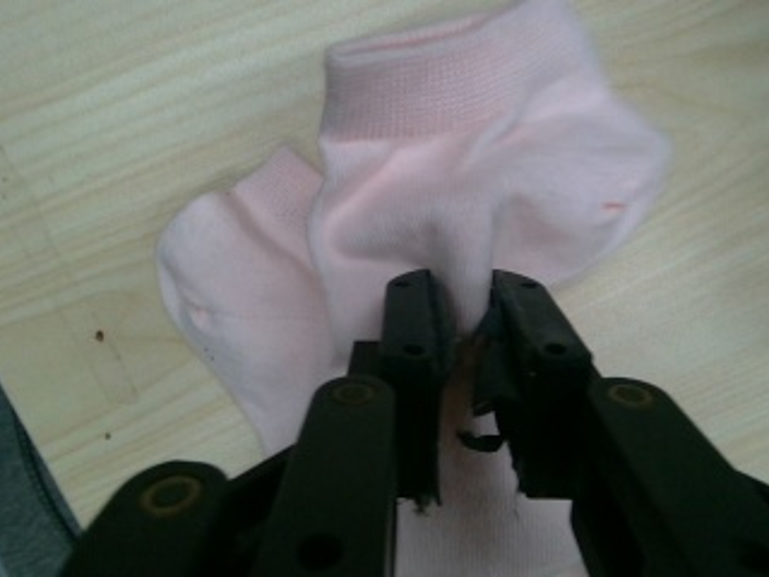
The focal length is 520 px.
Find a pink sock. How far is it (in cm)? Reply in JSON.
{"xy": [496, 162], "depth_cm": 13.6}
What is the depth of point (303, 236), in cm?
14.9
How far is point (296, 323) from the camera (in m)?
0.15
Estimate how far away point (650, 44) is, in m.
0.16
